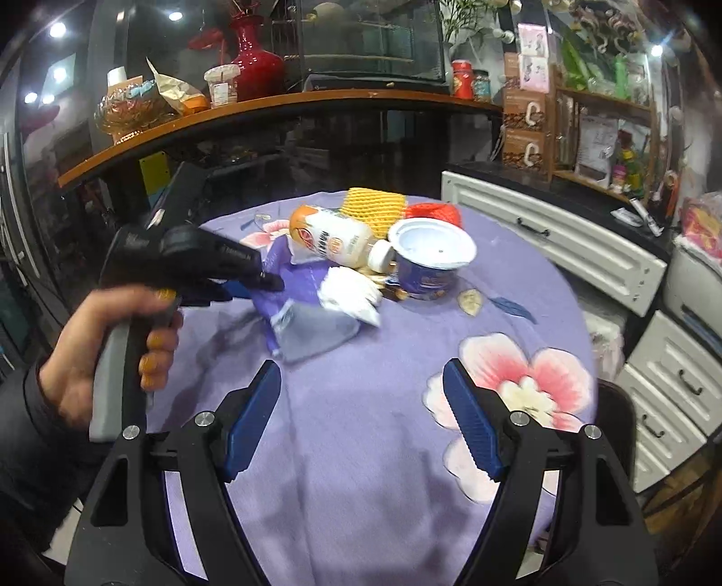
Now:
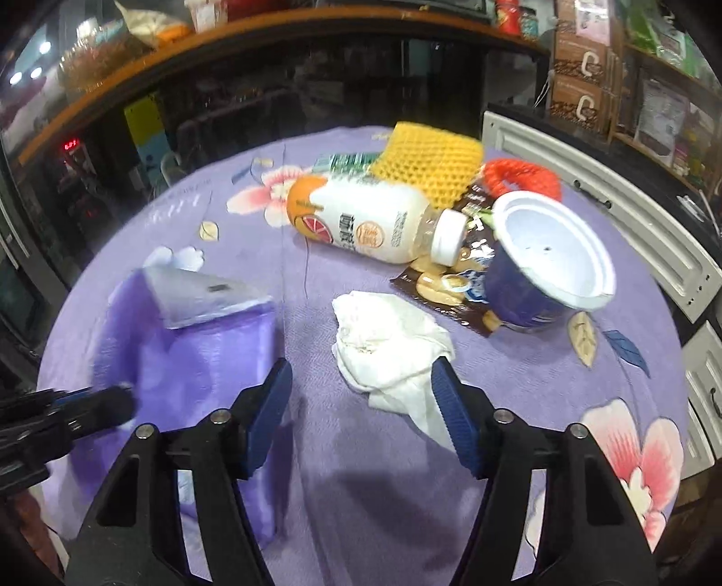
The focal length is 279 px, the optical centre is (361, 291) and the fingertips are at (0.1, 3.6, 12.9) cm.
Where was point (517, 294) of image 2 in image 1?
[407, 271]
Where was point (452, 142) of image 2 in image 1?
[387, 197]
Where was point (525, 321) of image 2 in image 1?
[418, 289]
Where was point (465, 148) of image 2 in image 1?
[395, 200]
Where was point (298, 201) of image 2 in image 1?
[297, 220]
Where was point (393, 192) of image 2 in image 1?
[352, 223]
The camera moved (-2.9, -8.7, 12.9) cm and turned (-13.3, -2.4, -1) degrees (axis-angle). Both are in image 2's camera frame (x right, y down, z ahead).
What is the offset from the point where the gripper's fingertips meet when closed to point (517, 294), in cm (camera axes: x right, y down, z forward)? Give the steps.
Same point in image 1: (407, 271)
Lens distortion: too large to triangulate
Estimated depth ≈ 14.4 cm
Right of the camera ≈ 9.1 cm
Down from the camera ≈ 0.1 cm
Offset = (right, down, depth) - fingertips = (9.1, 0.1, 14.4) - (0.1, 3.6, 12.9) = (9.0, -3.5, 1.5) cm
Is that point where the fingertips would close? no
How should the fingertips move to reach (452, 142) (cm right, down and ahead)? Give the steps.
Same point in image 1: (387, 197)
Lens distortion: too large to triangulate
Estimated depth ≈ 21.9 cm
Right of the camera ≈ 8.4 cm
Down from the camera ≈ -13.8 cm
Offset = (right, down, depth) - fingertips = (8.4, -13.8, 21.9) - (0.1, 3.6, 12.9) = (8.3, -17.4, 9.0) cm
Is that point where the fingertips would close? no
